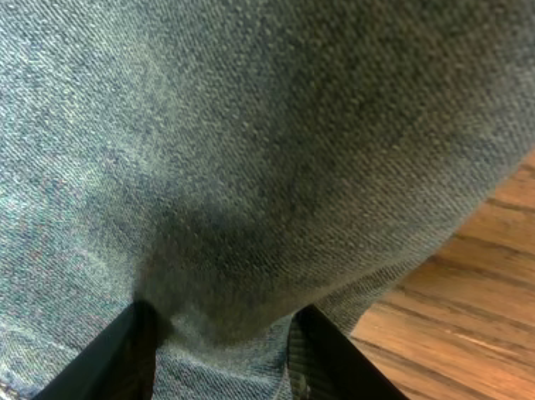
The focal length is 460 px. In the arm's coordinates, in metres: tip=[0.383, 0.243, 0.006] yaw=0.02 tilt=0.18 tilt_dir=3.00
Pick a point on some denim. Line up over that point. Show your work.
Denim: at (184, 108)
Spot straight below the gripper: (220, 322)
Gap right in the picture ≈ -0.007 m
Gap up in the picture ≈ 0.045 m
Picture right, in the arm's axes = (cos(yaw), sin(yaw)) = (cos(0.02), sin(0.02)) = (1.000, 0.020)
Picture up, in the arm's axes = (-sin(yaw), cos(yaw)) = (-0.020, 1.000)
Move = gap right × picture right + gap up × picture up = -0.007 × (1.000, 0.020) + 0.045 × (-0.020, 1.000) = (-0.008, 0.045) m
Target = tip + move = (0.383, 0.243) + (-0.008, 0.045) = (0.375, 0.288) m
Distance to move = √((-0.008)² + 0.045²) = 0.046 m
Already lined up (within 0.02 m)? 0.046 ≥ 0.02, so no
